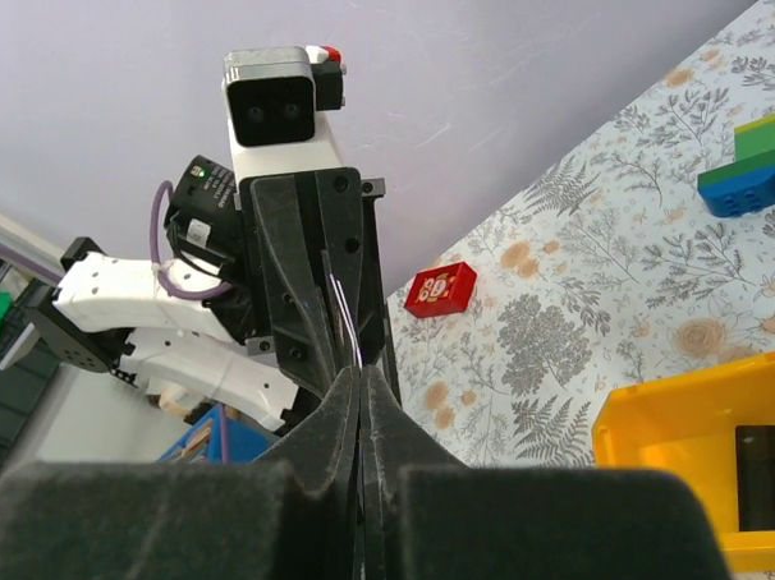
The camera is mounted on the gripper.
From this vantage point, how far off is the yellow bin seen at (670, 424)? In inches, please. Tell me briefly.
It's 15.3 inches away.
how far left or right do the fingers have to go to be in line with the yellow bin seen at (670, 424)
In inches, please. Tell me briefly.
About 9.4 inches right.
